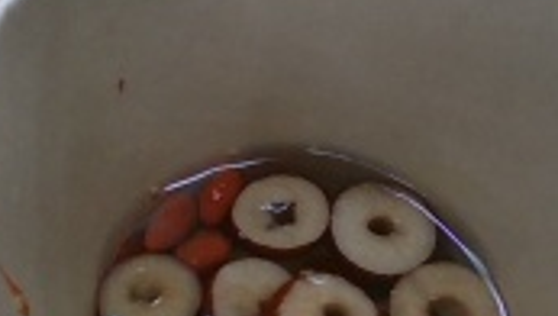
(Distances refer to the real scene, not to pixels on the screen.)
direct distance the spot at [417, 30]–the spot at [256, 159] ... 45 mm
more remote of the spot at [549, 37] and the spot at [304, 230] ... The spot at [304, 230]
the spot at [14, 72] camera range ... 81 mm
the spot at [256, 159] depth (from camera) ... 140 mm
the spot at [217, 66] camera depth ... 120 mm
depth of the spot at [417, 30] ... 108 mm
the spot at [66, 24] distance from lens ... 89 mm
